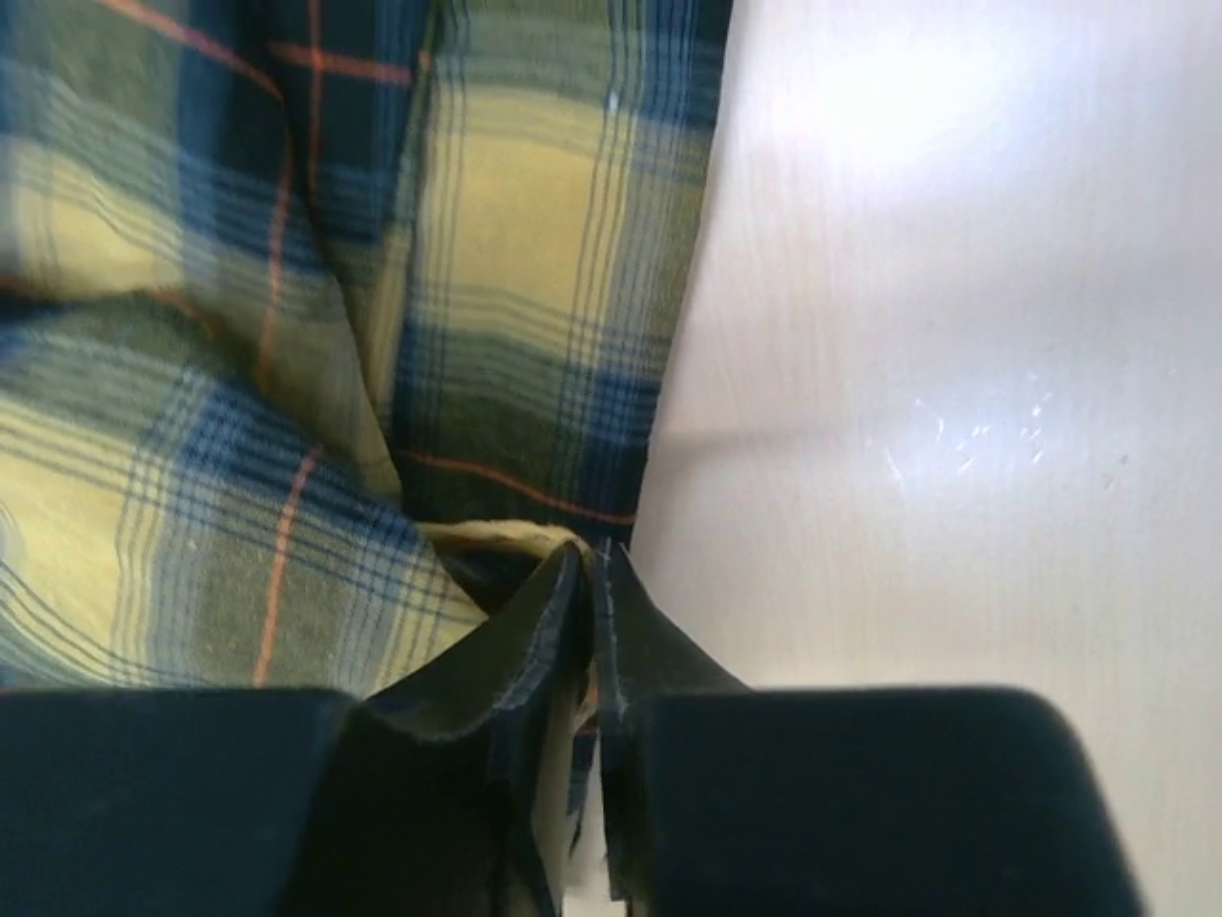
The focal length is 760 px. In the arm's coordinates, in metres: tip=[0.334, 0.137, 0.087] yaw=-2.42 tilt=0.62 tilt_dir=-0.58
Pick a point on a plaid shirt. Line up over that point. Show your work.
Plaid shirt: at (346, 268)
Spot straight below the gripper: (633, 484)
Gap right in the image ≈ -0.068 m
Gap up in the image ≈ 0.056 m
Image right, in the arm's axes = (cos(yaw), sin(yaw)) = (cos(-2.42), sin(-2.42)) = (-0.751, -0.661)
Image up, in the arm's axes = (-sin(yaw), cos(yaw)) = (0.661, -0.751)
Move = gap right × image right + gap up × image up = -0.068 × (-0.751, -0.661) + 0.056 × (0.661, -0.751) = (0.088, 0.003) m
New position = tip + move = (0.334, 0.137) + (0.088, 0.003) = (0.422, 0.140) m
Distance to move = √(0.088² + 0.003²) = 0.088 m
Lined up to begin with (within 0.02 m)? 0.088 ≥ 0.02, so no
